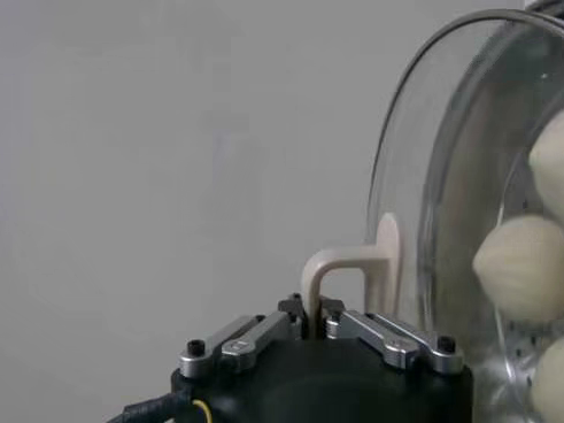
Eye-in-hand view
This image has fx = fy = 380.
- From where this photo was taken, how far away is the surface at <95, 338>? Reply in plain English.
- That's 22.5 inches.
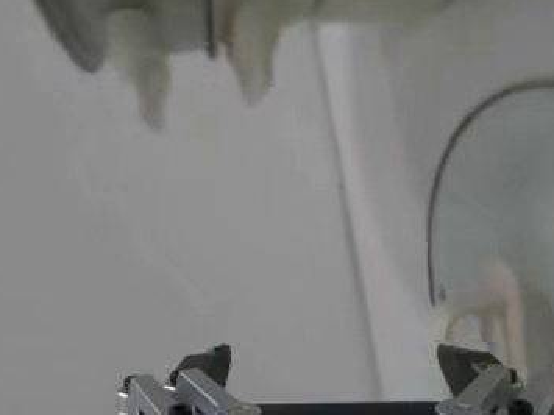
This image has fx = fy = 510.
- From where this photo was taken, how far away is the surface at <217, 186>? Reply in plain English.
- That's 24.0 inches.
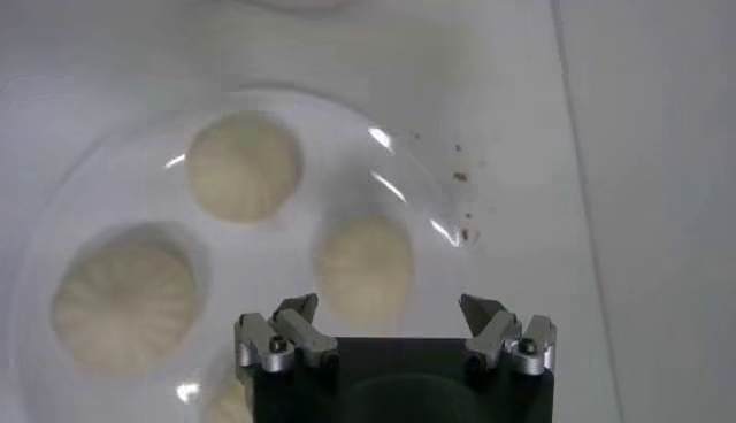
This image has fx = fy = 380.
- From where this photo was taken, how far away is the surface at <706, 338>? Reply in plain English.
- That's 12.8 inches.
